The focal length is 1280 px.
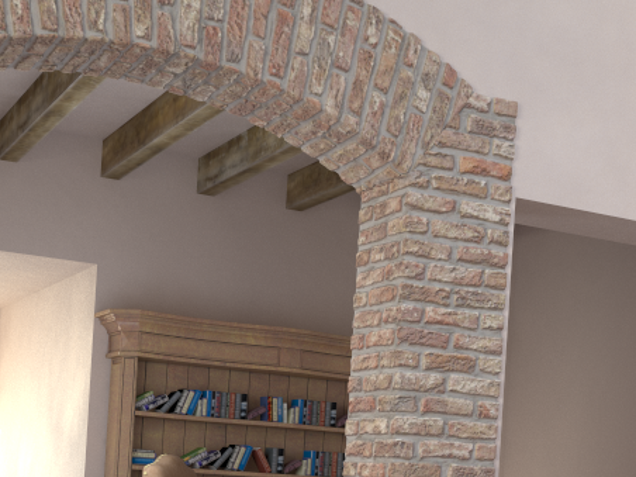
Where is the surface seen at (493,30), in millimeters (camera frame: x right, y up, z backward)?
(638, 735, -4797)

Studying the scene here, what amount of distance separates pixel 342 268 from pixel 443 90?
3.09m

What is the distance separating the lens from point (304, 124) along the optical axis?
463cm

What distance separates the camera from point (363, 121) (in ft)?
14.8

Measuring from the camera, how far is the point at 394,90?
15.0 feet

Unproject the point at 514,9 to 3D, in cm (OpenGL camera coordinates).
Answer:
(72, 82, -485)

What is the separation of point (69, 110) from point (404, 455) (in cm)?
241

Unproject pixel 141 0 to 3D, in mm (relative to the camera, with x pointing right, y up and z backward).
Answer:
(-539, 715, -4238)

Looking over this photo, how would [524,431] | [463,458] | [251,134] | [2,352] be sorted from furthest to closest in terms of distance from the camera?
[2,352]
[524,431]
[251,134]
[463,458]

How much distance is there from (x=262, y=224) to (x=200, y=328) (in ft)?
2.80

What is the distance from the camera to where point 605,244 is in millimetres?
7329

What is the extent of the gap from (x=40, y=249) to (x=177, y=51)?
293 centimetres

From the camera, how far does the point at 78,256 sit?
23.0 ft

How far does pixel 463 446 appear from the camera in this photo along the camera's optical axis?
4.50 meters

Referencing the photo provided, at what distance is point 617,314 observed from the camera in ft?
23.4

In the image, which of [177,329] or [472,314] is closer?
[472,314]

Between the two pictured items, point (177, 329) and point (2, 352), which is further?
point (2, 352)

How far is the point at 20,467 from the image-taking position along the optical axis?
27.4 feet

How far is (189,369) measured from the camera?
23.4 ft

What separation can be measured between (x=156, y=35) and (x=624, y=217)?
1.89m

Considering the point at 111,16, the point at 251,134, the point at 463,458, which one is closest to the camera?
the point at 111,16

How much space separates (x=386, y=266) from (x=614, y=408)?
288 cm

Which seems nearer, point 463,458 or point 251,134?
point 463,458
